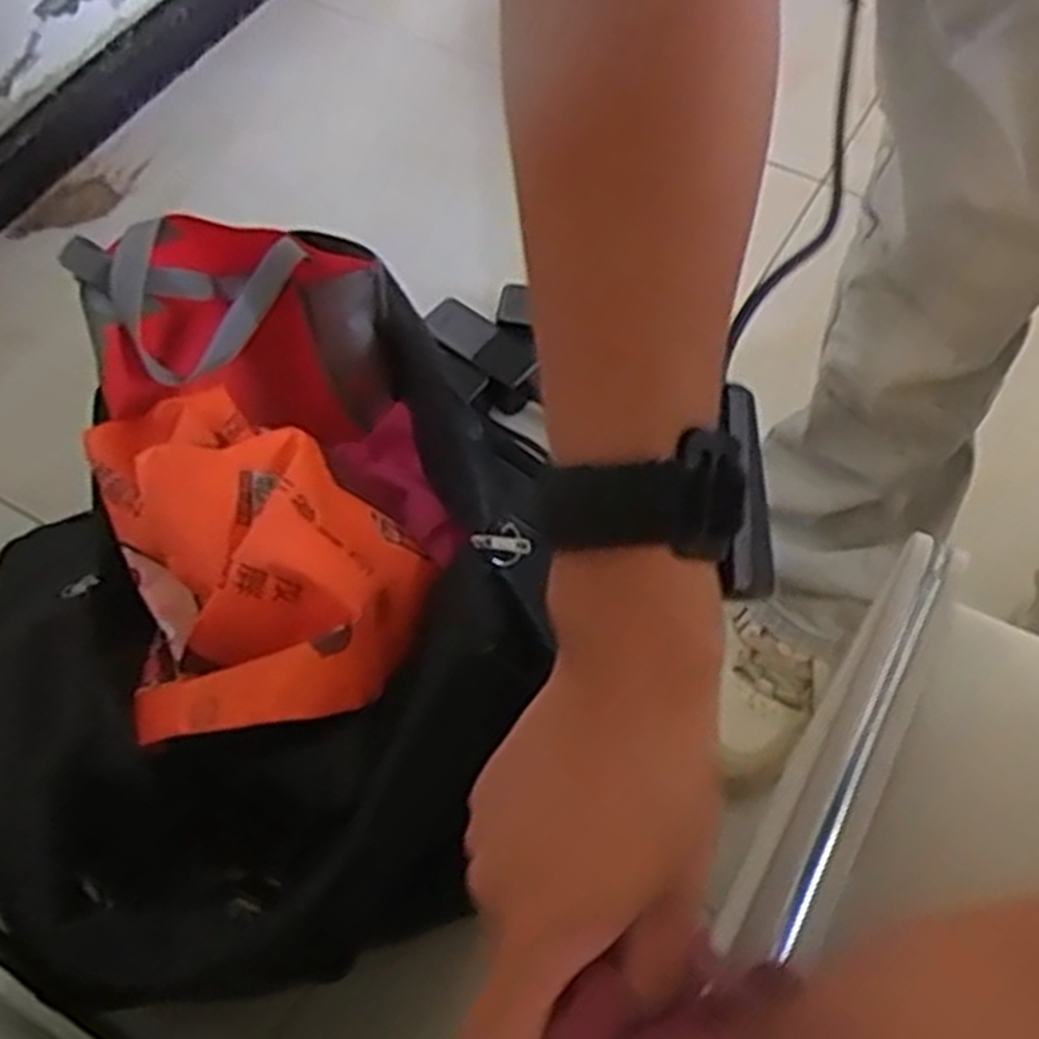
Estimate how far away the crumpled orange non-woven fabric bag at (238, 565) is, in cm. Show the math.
Endpoints: (219, 386), (280, 723)
Physical size ≈ 22.4 cm
Apparent size = √((280 - 219)² + (723 - 386)²) = 342 px
Focal length ≈ 1070 px
Depth = focal length × physical size / apparent size = 1070 × 22.4 / 342 = 70.1 cm
